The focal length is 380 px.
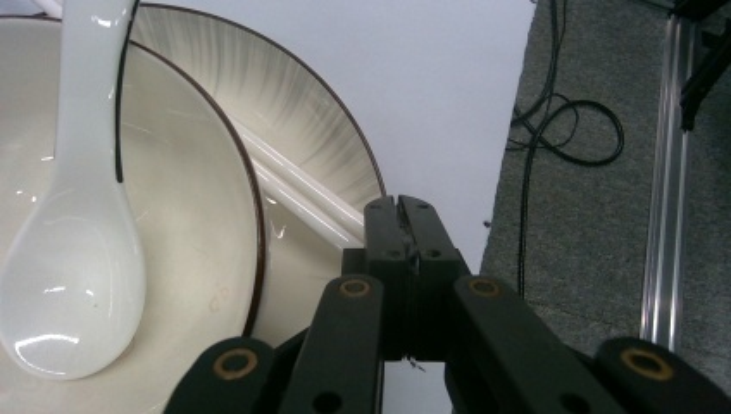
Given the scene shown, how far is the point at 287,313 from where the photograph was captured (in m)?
0.139

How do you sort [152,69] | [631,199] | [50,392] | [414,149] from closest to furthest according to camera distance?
[152,69]
[50,392]
[414,149]
[631,199]

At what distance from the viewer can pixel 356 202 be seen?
136 millimetres

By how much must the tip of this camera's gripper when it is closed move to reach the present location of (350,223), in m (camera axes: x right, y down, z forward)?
(-0.014, -0.001, 0.015)

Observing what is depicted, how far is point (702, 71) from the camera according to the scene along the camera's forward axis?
0.961 metres

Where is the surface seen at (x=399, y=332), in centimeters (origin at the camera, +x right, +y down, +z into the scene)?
(0.7, 2.7, 8.0)

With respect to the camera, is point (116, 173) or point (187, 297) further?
point (187, 297)

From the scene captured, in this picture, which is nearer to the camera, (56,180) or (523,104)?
(56,180)

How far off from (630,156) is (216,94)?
110.2 cm

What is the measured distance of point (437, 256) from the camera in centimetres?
8.2

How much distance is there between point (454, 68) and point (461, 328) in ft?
0.499

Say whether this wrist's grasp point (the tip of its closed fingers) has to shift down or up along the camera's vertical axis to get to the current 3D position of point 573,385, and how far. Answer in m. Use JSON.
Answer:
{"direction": "down", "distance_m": 0.017}

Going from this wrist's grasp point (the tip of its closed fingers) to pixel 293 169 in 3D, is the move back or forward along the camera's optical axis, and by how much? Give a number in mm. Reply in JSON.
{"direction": "forward", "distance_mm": 39}

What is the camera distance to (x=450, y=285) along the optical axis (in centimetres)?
7.8

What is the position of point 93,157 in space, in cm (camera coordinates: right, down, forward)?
(-7.3, -1.3, 10.0)

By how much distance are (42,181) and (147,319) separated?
58mm

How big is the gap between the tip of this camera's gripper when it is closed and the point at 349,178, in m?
0.040

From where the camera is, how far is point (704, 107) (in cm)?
102.2

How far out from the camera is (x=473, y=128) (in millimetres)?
181

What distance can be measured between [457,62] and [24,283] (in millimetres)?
196

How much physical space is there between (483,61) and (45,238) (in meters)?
0.195

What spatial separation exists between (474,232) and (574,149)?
0.926 metres

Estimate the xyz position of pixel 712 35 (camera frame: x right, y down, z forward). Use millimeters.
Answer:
(1007, -495, 1081)

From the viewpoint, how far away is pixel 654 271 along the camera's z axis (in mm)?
905

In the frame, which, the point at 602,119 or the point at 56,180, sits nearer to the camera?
the point at 56,180

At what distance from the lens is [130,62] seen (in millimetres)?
94

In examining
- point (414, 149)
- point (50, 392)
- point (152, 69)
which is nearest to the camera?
point (152, 69)
